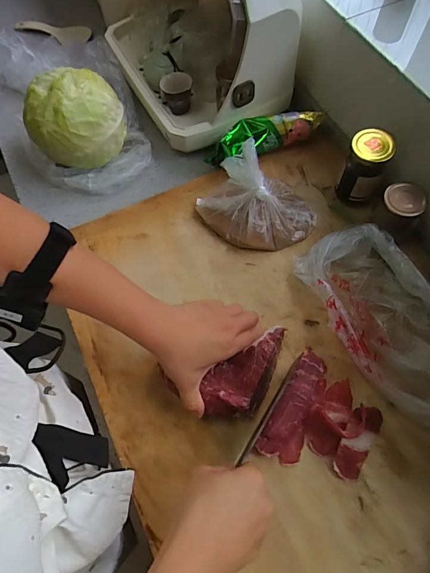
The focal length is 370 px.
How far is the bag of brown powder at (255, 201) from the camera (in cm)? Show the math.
Edge pixels: (225, 159), (296, 243)
Real span across the line of sight: about 16.8 cm
Span in pixels = sqrt((296 - 225)^2 + (243 - 159)^2) = 110 px
Distance = focal length * real span / span in pixels = 370 * 16.8 / 110 = 56.5 cm
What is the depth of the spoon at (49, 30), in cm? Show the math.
Edge pixels: (13, 28), (92, 36)
Real span across the line of sight: about 17.6 cm
Span in pixels = sqrt((92 - 13)^2 + (36 - 28)^2) = 79 px
Distance = focal length * real span / span in pixels = 370 * 17.6 / 79 = 82.4 cm
